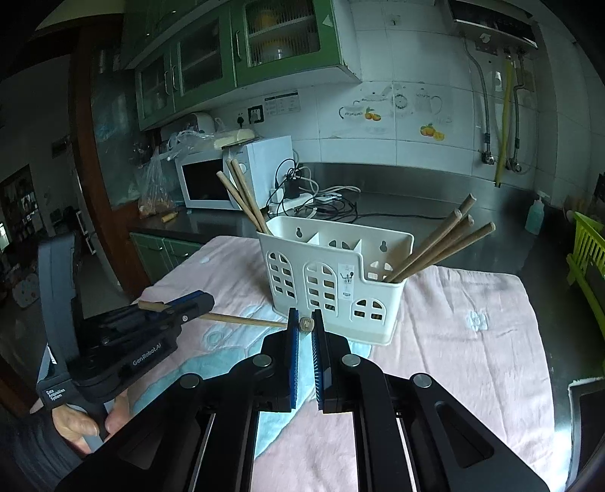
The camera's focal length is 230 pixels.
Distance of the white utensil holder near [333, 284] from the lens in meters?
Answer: 0.273
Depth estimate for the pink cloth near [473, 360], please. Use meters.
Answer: 0.235
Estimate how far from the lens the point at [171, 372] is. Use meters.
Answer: 0.273
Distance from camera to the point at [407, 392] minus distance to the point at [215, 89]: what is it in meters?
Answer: -0.586
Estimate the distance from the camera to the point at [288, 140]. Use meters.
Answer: 0.885
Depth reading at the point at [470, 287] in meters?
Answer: 0.356
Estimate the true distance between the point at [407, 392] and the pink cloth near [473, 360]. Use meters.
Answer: 0.283
